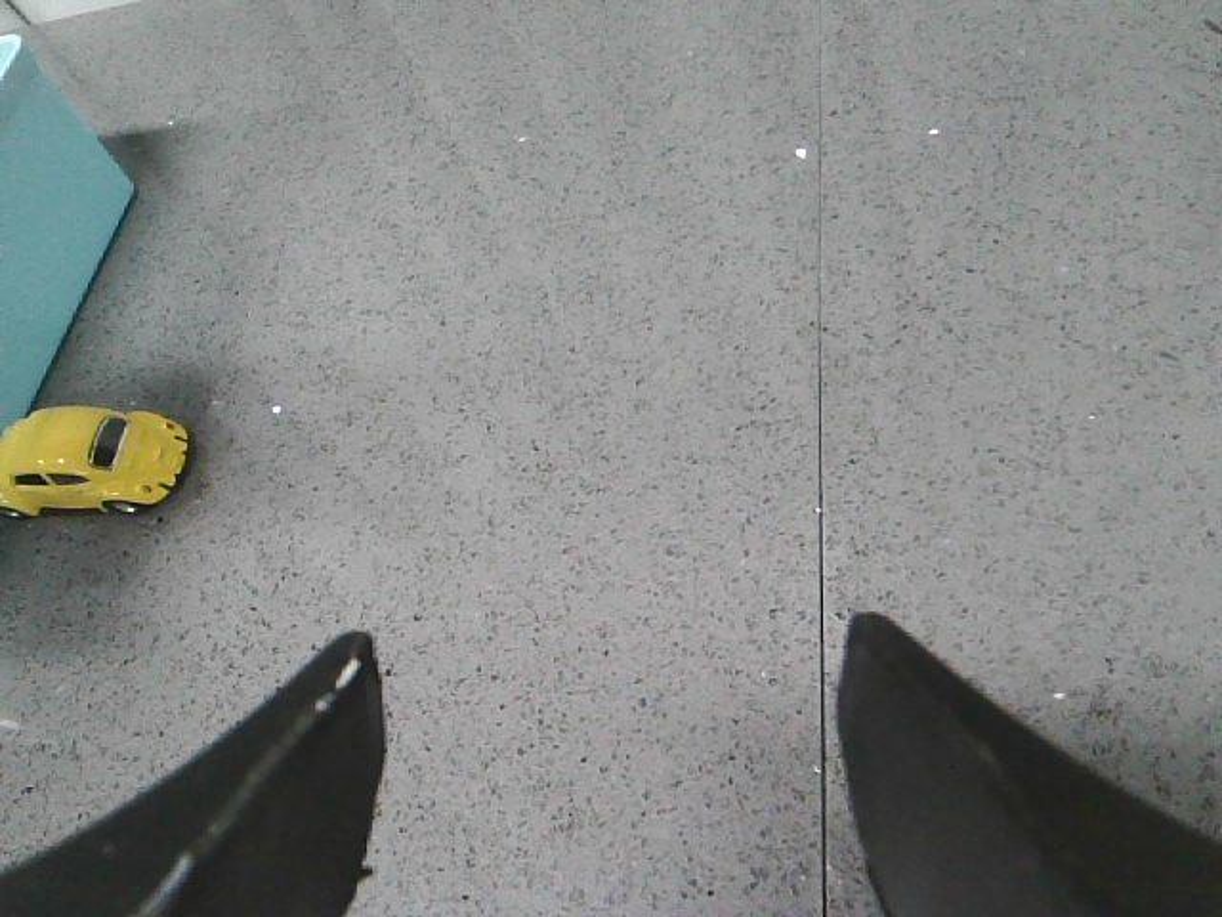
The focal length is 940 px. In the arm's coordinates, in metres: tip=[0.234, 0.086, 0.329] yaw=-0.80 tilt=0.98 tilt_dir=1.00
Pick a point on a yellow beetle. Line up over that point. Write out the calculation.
Yellow beetle: at (65, 457)
Where the gripper would land: (861, 914)
Offset right in the picture ≈ -0.310 m
Offset up in the picture ≈ 0.191 m
Picture right, in the arm's axes = (cos(yaw), sin(yaw)) = (cos(-0.80), sin(-0.80)) = (0.697, -0.717)
Picture up, in the arm's axes = (-sin(yaw), cos(yaw)) = (0.717, 0.697)
Move = offset right × picture right + offset up × picture up = -0.310 × (0.697, -0.717) + 0.191 × (0.717, 0.697) = (-0.079, 0.355) m
Goal = tip + move = (0.234, 0.086) + (-0.079, 0.355) = (0.155, 0.441) m
Distance to move = √((-0.079)² + 0.355²) = 0.364 m
Already lined up (within 0.02 m)? 0.364 ≥ 0.02, so no
